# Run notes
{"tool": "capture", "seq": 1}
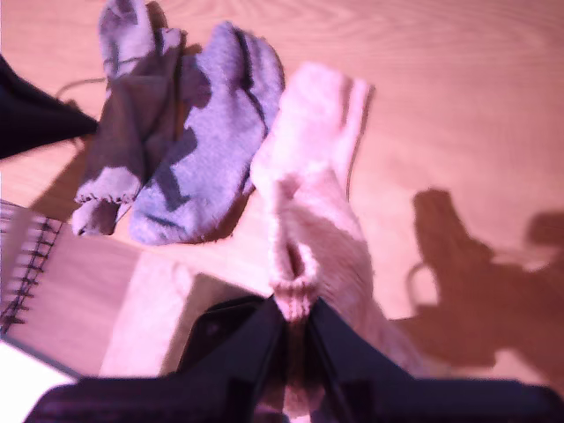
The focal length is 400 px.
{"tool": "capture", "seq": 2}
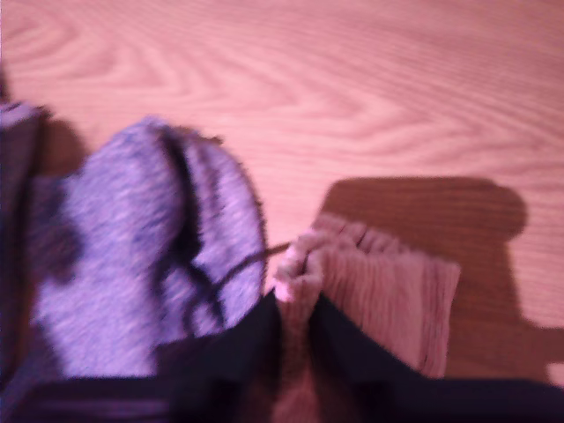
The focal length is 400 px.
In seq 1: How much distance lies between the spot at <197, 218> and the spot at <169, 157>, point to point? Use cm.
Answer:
8.0cm
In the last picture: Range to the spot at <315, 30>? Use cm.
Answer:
22.0cm
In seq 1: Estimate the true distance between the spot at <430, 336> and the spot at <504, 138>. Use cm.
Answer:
18.0cm
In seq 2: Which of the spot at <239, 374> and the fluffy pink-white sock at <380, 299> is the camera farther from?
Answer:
The fluffy pink-white sock at <380, 299>
